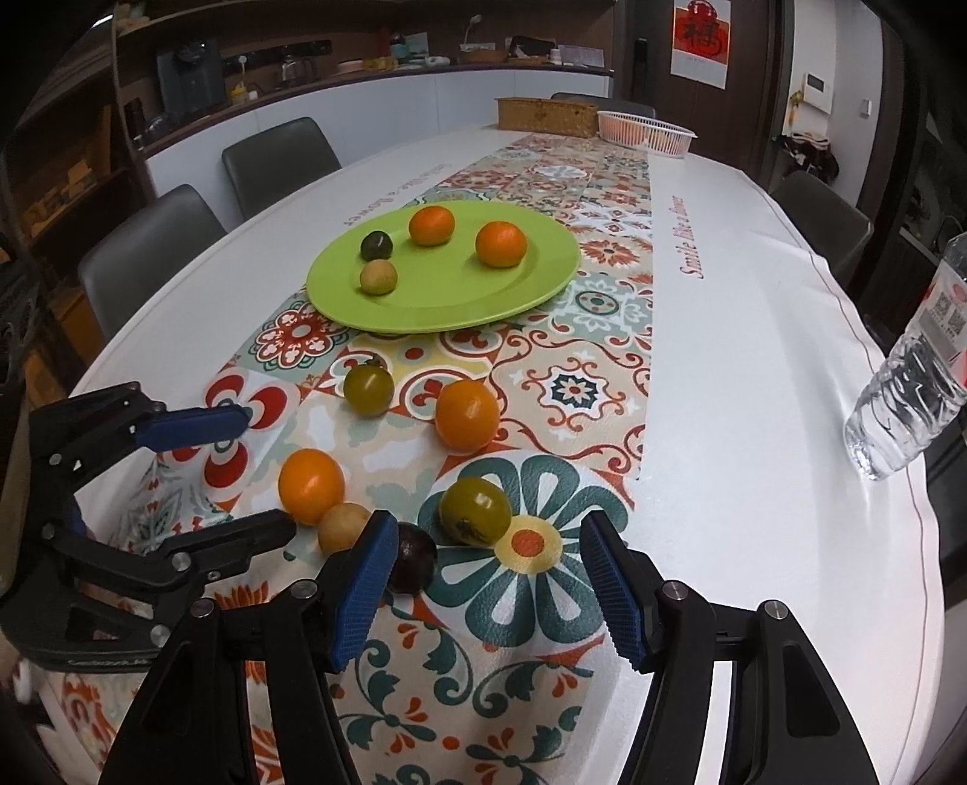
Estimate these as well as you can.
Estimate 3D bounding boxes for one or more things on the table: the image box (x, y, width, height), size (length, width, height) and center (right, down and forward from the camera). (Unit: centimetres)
- green tomato: [439, 477, 73, 70], [2.7, 2.3, 2.5], [-0.3, 5.1, 14.4] cm
- green tomato: [343, 364, 52, 53], [2.5, 2.1, 2.5], [-5.9, 0.2, 19.1] cm

